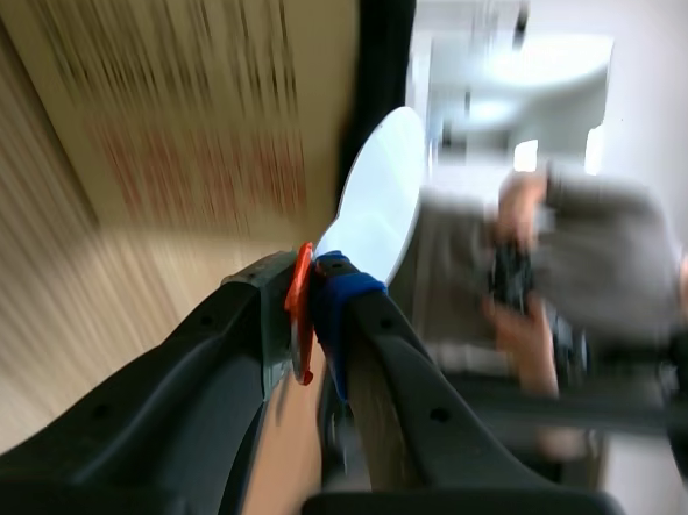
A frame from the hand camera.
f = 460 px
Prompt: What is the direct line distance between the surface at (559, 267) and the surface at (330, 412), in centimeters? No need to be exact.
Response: 53 centimeters

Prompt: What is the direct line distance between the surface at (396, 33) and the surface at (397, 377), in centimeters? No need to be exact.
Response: 9 centimeters

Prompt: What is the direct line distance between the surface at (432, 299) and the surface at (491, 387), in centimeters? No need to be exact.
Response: 28 centimeters

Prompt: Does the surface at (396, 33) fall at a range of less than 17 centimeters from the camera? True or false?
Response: true

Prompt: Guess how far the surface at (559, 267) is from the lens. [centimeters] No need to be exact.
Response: 90 centimeters

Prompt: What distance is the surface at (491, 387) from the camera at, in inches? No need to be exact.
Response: 30 inches

